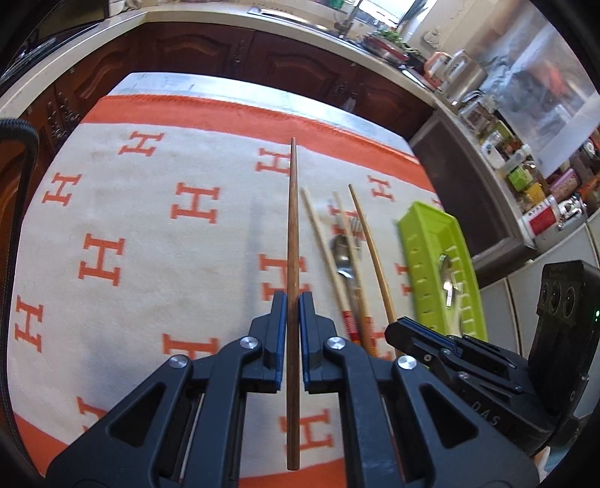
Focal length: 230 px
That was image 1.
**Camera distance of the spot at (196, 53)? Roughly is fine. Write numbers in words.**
forty-nine centimetres

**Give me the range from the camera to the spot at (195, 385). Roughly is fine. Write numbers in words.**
six centimetres

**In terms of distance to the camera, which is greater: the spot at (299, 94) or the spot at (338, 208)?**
the spot at (299, 94)

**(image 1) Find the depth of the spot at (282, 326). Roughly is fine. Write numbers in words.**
nine centimetres

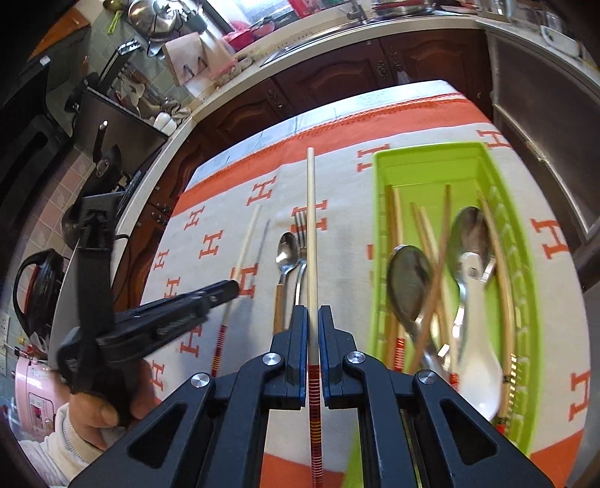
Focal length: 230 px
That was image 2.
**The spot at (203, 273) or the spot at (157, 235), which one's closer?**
the spot at (203, 273)

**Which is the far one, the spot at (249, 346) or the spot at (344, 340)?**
the spot at (249, 346)

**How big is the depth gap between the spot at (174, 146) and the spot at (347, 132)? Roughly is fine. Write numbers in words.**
twenty-eight centimetres

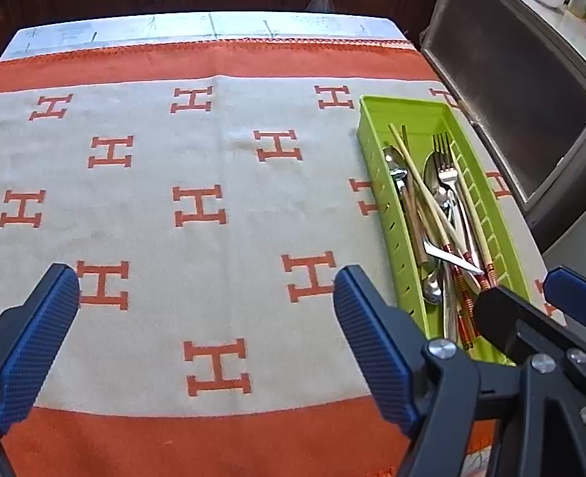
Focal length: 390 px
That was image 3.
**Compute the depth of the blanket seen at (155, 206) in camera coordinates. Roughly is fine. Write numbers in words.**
thirty-four centimetres

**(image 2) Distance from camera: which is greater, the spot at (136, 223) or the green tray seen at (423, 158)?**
the spot at (136, 223)

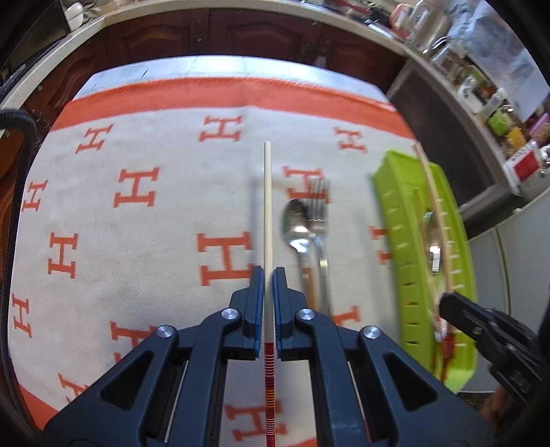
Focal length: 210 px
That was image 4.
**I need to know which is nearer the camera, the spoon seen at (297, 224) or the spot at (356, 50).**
the spoon seen at (297, 224)

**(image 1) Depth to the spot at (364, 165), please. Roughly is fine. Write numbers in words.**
thirty-six centimetres

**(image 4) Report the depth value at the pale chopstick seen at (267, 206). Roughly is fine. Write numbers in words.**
fifteen centimetres

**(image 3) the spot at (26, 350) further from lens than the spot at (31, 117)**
no

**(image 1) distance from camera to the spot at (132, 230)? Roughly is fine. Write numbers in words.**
eighteen centimetres

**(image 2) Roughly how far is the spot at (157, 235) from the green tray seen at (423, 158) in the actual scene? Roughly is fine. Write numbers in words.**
sixty-six centimetres

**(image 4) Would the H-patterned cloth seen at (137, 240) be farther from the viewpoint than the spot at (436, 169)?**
no

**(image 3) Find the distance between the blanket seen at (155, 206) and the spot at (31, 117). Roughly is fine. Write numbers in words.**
twenty-one centimetres

